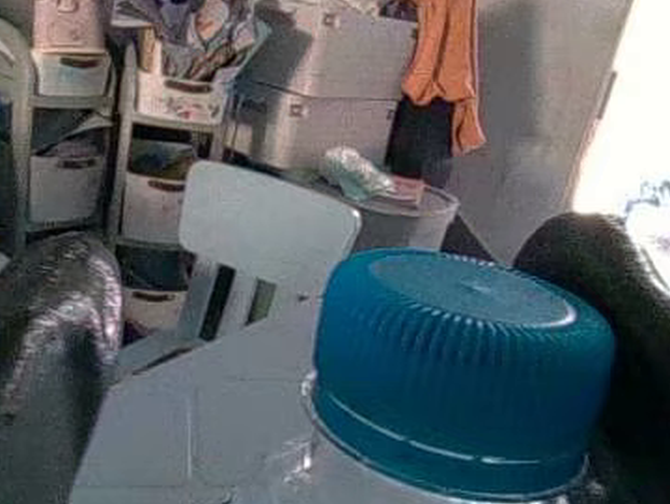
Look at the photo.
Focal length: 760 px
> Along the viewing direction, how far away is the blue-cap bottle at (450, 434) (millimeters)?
roughly 73 mm
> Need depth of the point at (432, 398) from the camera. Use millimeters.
roughly 72 mm
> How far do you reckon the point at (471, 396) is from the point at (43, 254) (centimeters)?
roughly 5 cm
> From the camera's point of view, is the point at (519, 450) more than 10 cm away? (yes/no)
no
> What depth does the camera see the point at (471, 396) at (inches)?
roughly 3 in
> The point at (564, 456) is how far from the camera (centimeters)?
roughly 8 cm
